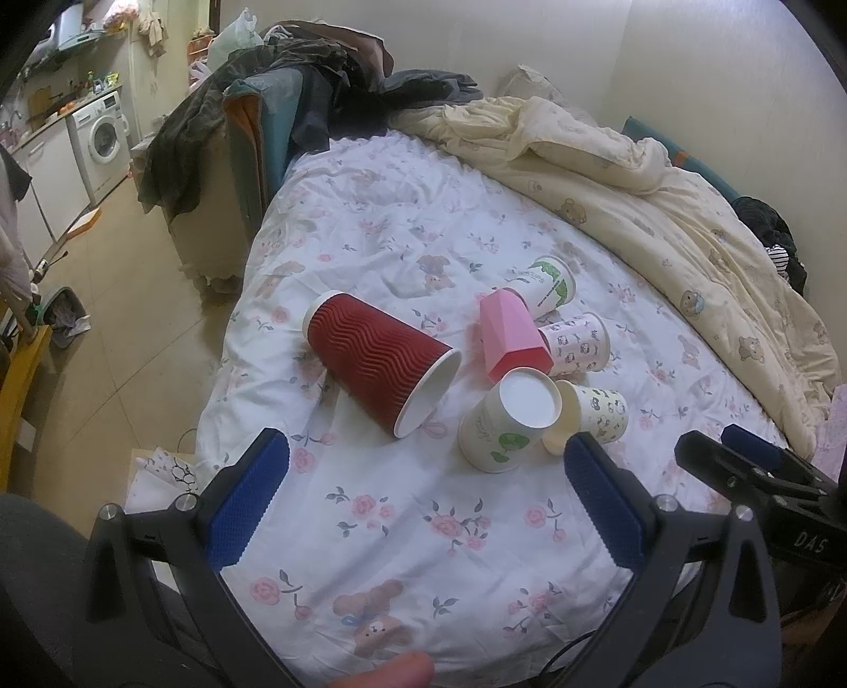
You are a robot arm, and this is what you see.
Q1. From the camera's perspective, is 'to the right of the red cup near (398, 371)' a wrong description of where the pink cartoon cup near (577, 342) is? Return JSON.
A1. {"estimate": "no"}

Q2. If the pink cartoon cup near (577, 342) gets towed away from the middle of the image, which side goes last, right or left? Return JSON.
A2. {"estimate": "left"}

